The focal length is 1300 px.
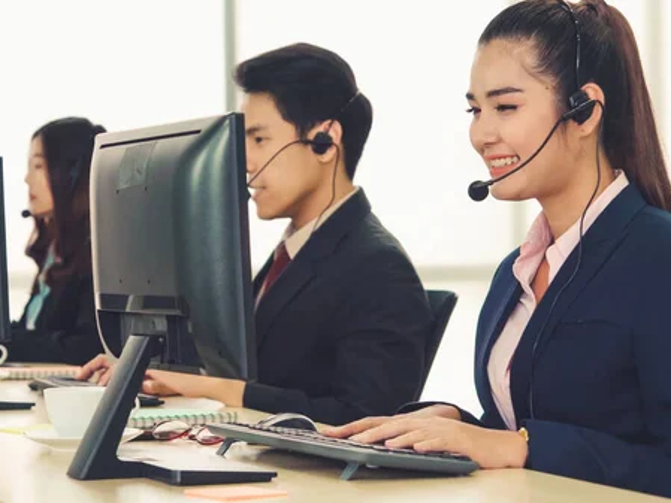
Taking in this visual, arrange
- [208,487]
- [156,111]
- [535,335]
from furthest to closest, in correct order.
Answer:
[156,111], [535,335], [208,487]

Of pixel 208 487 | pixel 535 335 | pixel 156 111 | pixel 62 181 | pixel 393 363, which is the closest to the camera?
pixel 208 487

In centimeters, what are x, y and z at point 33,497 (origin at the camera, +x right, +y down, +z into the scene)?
(-35, 28, 147)

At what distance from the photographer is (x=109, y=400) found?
1.64 metres

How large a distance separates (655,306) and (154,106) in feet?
13.7

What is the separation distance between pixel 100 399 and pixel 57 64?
401 cm

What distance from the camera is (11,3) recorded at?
17.9 feet

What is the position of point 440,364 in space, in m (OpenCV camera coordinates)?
(0.49, 0.53, 6.10)

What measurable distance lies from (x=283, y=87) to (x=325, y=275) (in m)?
0.44

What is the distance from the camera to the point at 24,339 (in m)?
3.51

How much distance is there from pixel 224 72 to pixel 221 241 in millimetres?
4348

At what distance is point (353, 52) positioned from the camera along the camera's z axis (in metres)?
5.96

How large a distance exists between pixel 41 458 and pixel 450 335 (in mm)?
4449

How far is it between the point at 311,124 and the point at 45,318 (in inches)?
51.4

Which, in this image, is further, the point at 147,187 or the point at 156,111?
the point at 156,111

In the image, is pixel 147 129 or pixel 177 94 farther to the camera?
pixel 177 94

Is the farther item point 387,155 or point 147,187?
point 387,155

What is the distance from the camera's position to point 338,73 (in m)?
2.84

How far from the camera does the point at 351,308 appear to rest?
102 inches

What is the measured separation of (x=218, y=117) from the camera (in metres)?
1.62

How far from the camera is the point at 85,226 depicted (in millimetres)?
3744

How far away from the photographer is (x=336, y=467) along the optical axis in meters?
1.68

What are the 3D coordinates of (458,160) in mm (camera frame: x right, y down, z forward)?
(573, -427, 6092)
